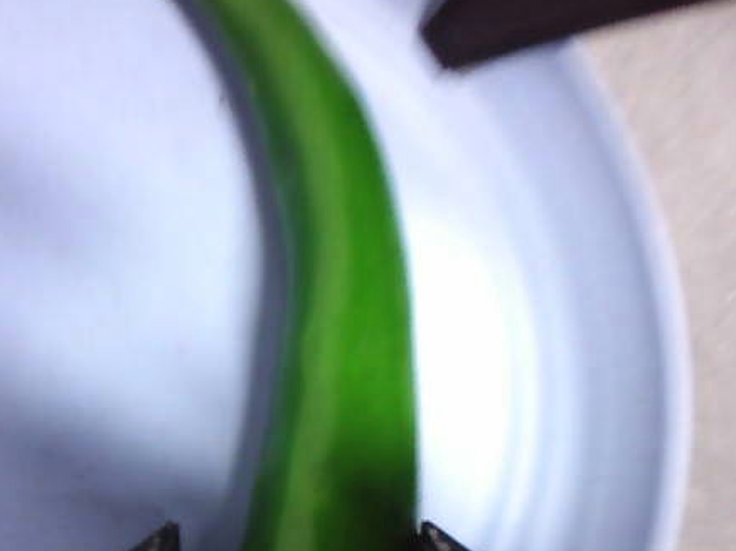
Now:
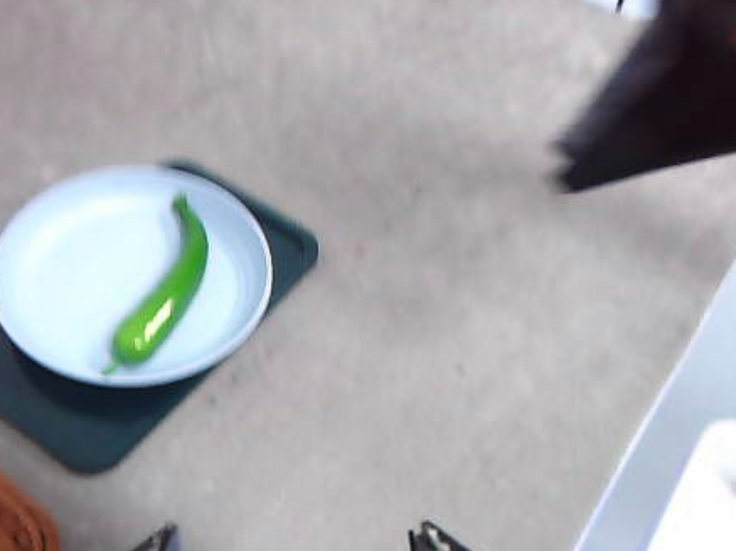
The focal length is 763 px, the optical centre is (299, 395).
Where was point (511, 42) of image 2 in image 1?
out of view
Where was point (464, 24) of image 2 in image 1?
out of view
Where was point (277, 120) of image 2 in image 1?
out of view
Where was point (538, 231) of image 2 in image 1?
out of view
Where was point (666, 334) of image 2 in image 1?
out of view
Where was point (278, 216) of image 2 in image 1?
out of view
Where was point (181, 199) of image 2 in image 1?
out of view
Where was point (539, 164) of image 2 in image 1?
out of view
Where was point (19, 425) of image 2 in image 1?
out of view
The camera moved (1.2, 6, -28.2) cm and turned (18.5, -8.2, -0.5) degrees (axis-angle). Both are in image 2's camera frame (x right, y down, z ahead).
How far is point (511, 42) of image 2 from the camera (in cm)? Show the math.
In image 1: out of view, so can't triangulate
Estimated depth ≈ 78.3 cm
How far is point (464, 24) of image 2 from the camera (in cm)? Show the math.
In image 1: out of view, so can't triangulate
Estimated depth ≈ 79.6 cm
